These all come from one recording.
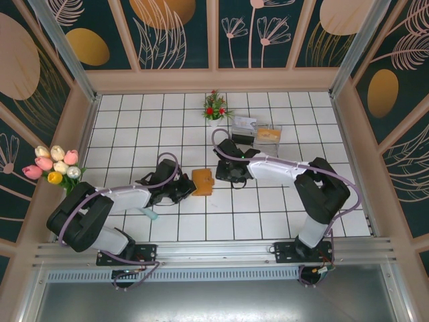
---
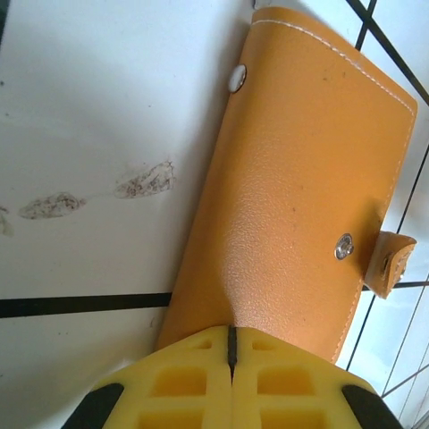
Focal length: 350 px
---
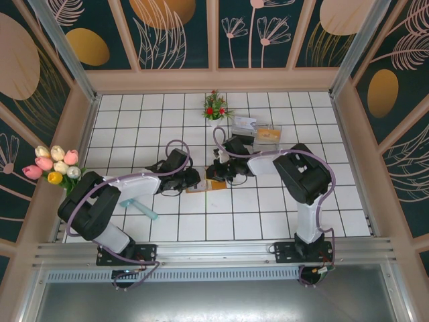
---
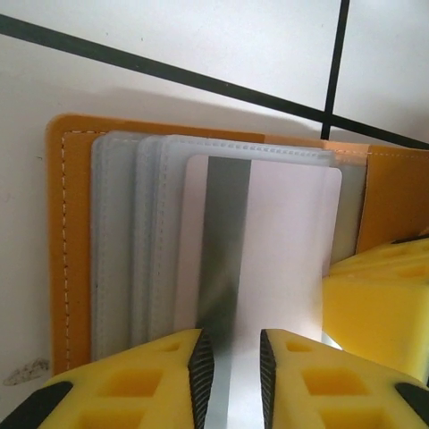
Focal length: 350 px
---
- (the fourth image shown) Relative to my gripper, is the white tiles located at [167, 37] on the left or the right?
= left
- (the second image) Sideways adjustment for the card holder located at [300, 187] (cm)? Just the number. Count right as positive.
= 1.8
